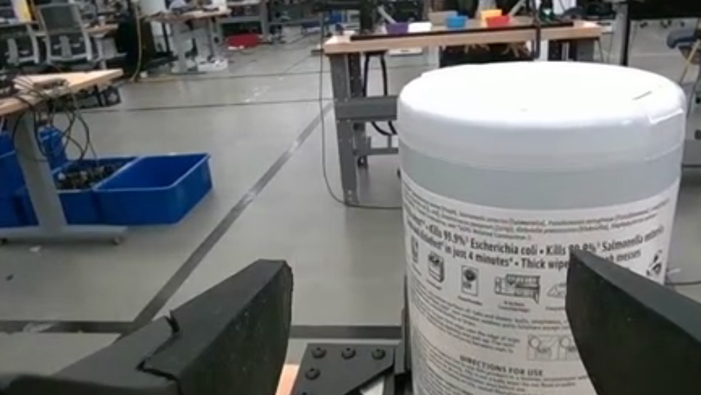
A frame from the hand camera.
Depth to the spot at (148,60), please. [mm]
5309mm

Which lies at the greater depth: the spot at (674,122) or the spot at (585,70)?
the spot at (585,70)

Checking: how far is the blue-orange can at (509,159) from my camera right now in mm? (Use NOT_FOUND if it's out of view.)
NOT_FOUND

